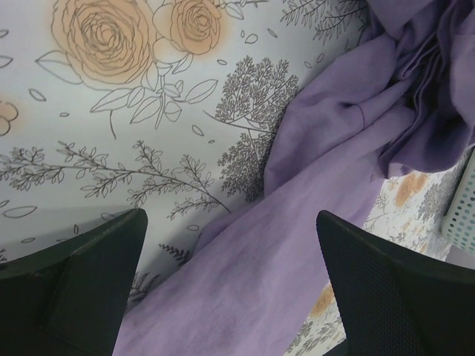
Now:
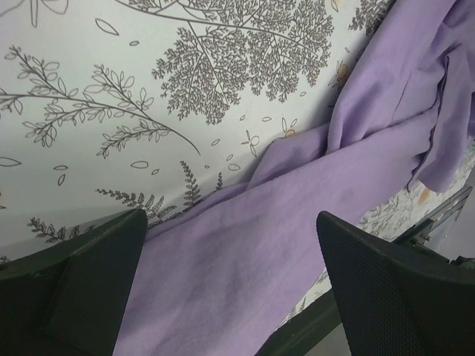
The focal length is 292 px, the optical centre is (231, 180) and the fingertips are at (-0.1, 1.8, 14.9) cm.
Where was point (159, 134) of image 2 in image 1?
[211, 206]
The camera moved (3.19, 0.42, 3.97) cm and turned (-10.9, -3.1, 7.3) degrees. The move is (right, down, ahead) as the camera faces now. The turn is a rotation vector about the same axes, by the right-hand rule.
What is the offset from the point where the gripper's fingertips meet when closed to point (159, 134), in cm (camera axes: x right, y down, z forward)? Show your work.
Match in image 1: (211, 206)
Lens distortion: small
With the camera's turn undone = (211, 206) rotated by (10.9, 3.1, -7.3) degrees = (227, 152)
Parallax in x = 227 - 159 = 68 px
Pixels from centre = 227 - 231 = -4 px
Depth = (focal length * move right - pixels from centre * move ahead) / parallax = (292 * 3.19 - (-4) * 3.97) / 68 = (931.48 - (-15.88)) / 68 = 947.36 / 68 = 13.9 cm
Right of the camera = (x - centre x) * depth / focal length = (159 - 231) * 13.9 / 292 = -3.4 cm
Down from the camera = (y - centre y) * depth / focal length = (134 - 180) * 13.9 / 292 = -2.2 cm
Offset = (right, down, depth) - fingertips = (-3.4, -2.2, 13.9) - (-0.1, 1.8, 14.9) = (-3.3, -4.0, -1.0) cm
Between the fingers? no
